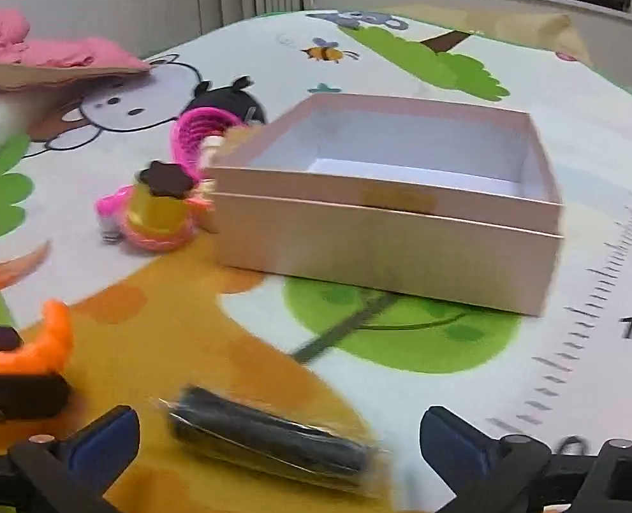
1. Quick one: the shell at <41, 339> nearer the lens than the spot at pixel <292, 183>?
Yes
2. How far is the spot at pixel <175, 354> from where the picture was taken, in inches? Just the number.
8.7
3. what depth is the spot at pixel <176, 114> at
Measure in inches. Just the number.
21.5
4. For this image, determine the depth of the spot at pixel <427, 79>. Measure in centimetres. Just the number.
65.2
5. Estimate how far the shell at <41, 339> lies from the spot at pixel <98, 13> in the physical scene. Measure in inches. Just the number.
56.8
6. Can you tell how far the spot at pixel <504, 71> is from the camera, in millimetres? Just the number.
692
